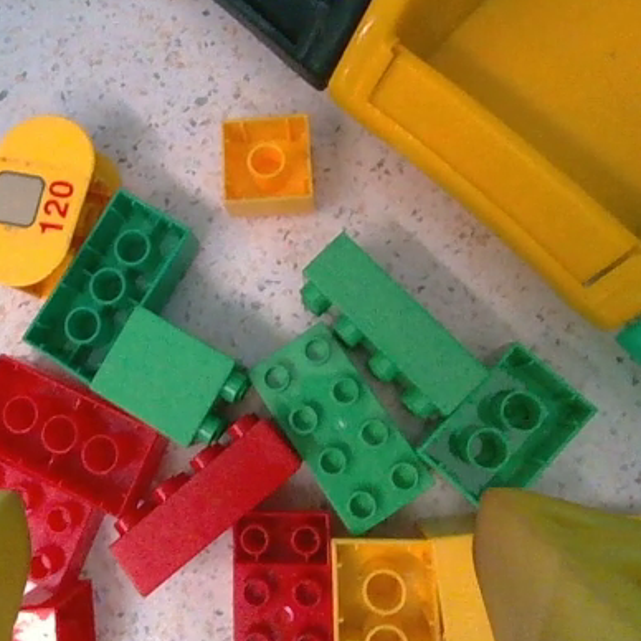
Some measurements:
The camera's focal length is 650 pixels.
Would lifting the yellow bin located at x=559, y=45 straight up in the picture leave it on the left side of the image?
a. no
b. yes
a
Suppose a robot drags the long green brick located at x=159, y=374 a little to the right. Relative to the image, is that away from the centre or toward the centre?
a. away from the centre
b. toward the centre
b
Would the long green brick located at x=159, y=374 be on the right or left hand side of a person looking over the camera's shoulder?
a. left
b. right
a
